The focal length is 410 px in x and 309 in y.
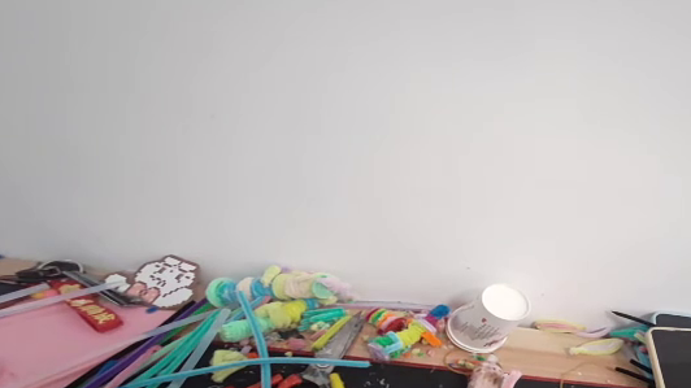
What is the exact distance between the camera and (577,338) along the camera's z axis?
0.39 m

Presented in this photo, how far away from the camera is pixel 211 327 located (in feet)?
1.33

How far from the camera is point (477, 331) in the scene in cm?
35.7

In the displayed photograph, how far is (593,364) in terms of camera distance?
347mm

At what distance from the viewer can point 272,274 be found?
0.44 m

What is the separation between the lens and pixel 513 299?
350 millimetres

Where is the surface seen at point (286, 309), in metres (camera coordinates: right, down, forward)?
(-0.053, 0.149, 0.424)

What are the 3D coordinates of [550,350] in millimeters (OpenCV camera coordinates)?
(208, 221, 373)

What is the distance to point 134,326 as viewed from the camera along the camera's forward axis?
0.43 meters

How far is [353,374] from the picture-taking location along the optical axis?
0.36 metres

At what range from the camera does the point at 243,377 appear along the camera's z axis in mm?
364

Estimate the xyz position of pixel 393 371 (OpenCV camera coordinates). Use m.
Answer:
(0.040, 0.215, 0.361)
